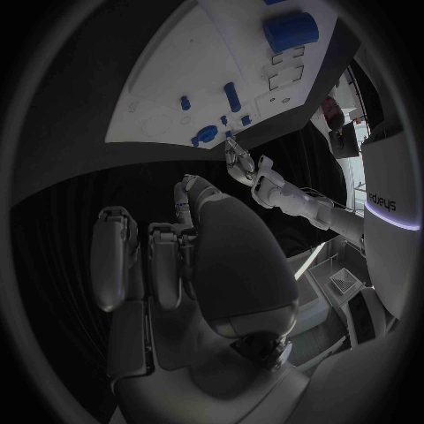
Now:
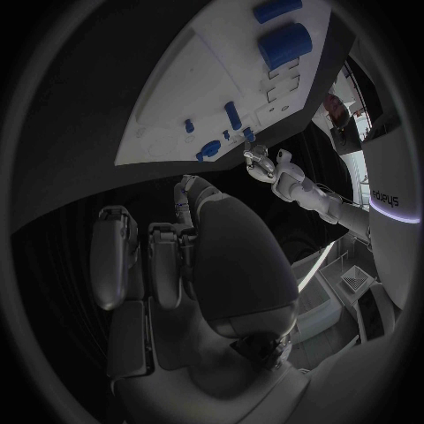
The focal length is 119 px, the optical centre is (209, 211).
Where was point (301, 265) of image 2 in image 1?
[291, 262]
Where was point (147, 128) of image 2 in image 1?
[141, 103]
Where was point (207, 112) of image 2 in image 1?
[205, 91]
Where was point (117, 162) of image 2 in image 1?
[107, 139]
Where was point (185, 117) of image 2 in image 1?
[182, 93]
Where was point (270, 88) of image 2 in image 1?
[273, 75]
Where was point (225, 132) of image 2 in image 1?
[223, 117]
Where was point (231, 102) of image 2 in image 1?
[232, 84]
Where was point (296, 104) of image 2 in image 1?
[297, 98]
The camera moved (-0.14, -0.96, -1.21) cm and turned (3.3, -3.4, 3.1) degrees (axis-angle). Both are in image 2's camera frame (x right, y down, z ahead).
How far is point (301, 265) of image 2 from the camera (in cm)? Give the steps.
Match in image 1: (291, 262)
Lens distortion: too large to triangulate
Estimated depth ≈ 197.1 cm
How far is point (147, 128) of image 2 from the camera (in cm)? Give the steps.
Match in image 1: (141, 103)
Lens distortion: too large to triangulate
Estimated depth ≈ 15.2 cm
